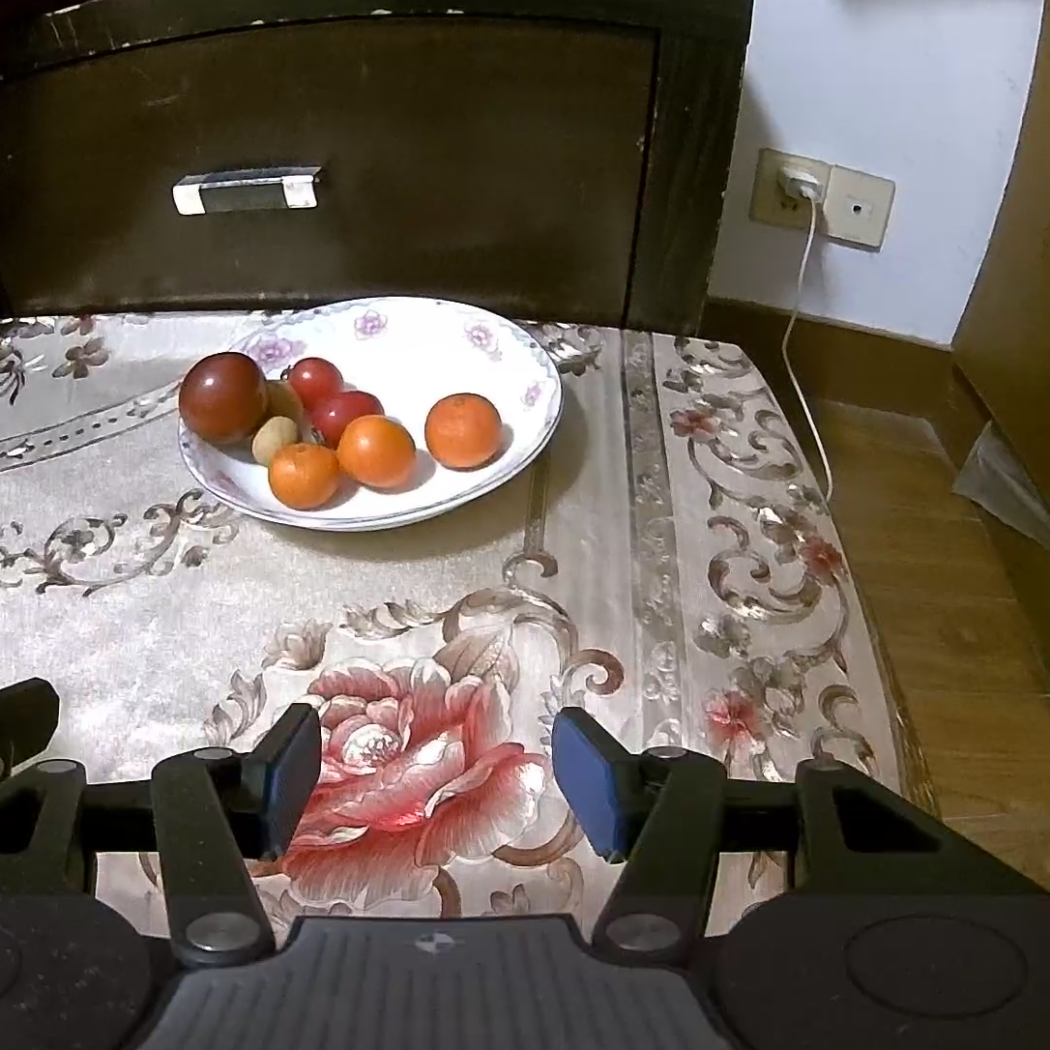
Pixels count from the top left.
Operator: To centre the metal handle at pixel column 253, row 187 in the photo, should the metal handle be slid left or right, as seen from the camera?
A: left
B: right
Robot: B
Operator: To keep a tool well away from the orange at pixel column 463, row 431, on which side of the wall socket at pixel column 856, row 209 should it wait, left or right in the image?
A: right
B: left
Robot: A
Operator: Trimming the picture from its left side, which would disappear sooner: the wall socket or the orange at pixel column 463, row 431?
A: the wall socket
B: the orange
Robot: B
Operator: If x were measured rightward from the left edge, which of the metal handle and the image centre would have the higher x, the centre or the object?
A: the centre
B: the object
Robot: A
